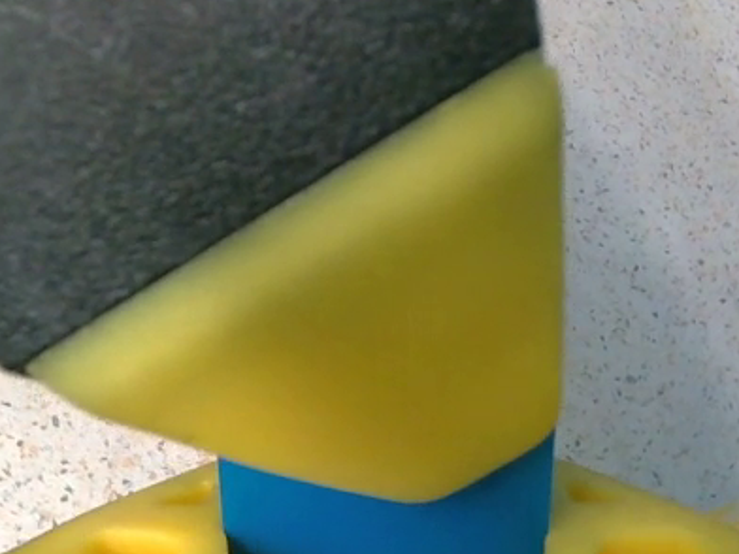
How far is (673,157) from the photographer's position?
0.409 m

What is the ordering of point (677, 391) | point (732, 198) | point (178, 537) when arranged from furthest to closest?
point (732, 198) > point (677, 391) > point (178, 537)

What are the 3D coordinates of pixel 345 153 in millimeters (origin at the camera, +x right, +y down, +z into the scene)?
(-1, -6, 38)

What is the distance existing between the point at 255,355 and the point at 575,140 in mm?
387

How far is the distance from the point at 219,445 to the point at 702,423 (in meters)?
0.335

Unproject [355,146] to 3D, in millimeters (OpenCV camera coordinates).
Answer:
(-1, -7, 38)

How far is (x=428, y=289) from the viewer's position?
44 mm

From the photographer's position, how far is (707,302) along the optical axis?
36.7 cm

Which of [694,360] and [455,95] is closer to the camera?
[455,95]

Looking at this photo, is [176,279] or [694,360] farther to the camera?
[694,360]

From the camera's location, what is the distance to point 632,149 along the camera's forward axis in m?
0.406

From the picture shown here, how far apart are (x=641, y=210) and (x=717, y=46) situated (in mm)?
157

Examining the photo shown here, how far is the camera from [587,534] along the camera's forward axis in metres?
0.073

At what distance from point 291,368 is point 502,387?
1.7 cm

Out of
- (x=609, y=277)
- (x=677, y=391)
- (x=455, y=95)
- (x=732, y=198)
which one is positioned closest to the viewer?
(x=455, y=95)

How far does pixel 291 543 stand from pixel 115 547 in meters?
0.017

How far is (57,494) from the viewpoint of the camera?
0.274 meters

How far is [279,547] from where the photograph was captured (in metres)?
0.070

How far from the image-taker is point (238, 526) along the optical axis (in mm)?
70

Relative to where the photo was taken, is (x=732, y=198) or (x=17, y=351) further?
(x=732, y=198)

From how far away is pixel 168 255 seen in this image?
0.039 m

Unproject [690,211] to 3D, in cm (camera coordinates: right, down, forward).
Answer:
(17.3, -3.5, 39.2)
